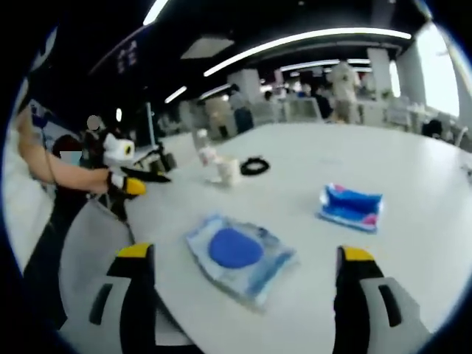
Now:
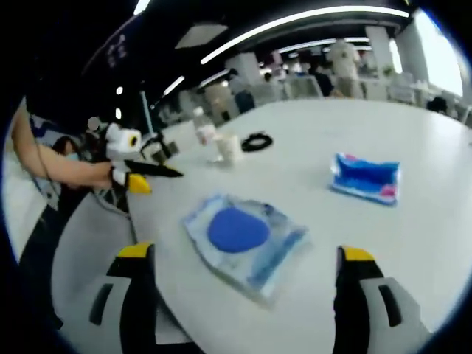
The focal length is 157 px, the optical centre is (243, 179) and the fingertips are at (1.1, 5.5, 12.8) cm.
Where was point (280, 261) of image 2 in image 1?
[272, 276]
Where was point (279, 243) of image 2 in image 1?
[271, 261]
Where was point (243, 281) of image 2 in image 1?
[240, 291]
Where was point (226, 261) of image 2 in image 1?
[225, 275]
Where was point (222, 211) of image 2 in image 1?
[221, 230]
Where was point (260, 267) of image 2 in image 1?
[255, 280]
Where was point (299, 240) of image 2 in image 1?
[288, 259]
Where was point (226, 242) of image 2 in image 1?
[225, 259]
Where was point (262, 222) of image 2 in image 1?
[256, 243]
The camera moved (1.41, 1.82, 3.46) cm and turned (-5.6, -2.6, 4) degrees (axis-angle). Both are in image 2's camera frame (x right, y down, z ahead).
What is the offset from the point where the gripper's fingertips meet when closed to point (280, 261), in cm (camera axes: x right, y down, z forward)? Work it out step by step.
In image 1: (272, 276)
Lens distortion: too large to triangulate
Depth by eye ≈ 14.5 cm
Right of the camera ≈ 3.8 cm
Down from the camera ≈ 8.7 cm
Offset = (right, down, depth) − fingertips = (3.8, 8.7, 14.5) − (1.1, 5.5, 12.8) = (2.7, 3.2, 1.7) cm
If I closed now, would that point be between the fingertips? no
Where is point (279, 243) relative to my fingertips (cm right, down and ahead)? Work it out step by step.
In image 1: (271, 261)
Lens distortion: too large to triangulate
Depth by eye ≈ 18.1 cm
Right of the camera ≈ 4.5 cm
Down from the camera ≈ 8.0 cm
Offset = (right, down, depth) − fingertips = (4.5, 8.0, 18.1) − (1.1, 5.5, 12.8) = (3.4, 2.5, 5.3) cm
If I closed now, would that point be between the fingertips? no
